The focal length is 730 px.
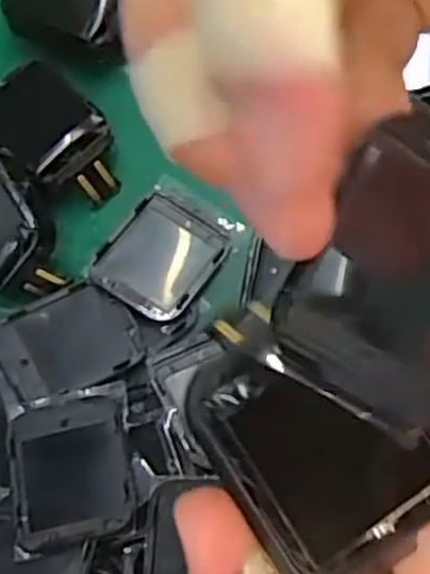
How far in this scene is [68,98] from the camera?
251 mm

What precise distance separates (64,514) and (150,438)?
0.031 meters

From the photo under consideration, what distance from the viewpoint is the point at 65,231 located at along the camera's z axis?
0.250 meters

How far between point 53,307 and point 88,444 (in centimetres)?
4.9

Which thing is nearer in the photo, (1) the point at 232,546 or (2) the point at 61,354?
(1) the point at 232,546

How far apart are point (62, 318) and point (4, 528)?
65 mm

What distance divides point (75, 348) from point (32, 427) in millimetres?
28

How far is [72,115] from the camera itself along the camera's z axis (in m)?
0.246

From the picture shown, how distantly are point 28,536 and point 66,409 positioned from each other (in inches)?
1.45

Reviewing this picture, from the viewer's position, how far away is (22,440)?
209 millimetres

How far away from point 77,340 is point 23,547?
6.4 cm

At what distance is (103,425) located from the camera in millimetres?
208

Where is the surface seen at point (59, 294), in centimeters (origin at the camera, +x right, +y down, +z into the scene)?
(-4.8, 0.3, 23.4)

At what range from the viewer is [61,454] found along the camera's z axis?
0.206m

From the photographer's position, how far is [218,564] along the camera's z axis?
10.8 centimetres

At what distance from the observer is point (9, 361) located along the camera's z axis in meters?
0.224

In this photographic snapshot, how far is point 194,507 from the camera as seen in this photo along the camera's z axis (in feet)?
0.368

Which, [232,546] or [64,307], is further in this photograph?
[64,307]

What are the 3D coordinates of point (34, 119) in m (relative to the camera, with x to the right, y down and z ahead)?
(-0.056, -0.051, 0.248)

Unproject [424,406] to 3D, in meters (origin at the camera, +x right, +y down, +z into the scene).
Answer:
(0.034, 0.019, 0.112)
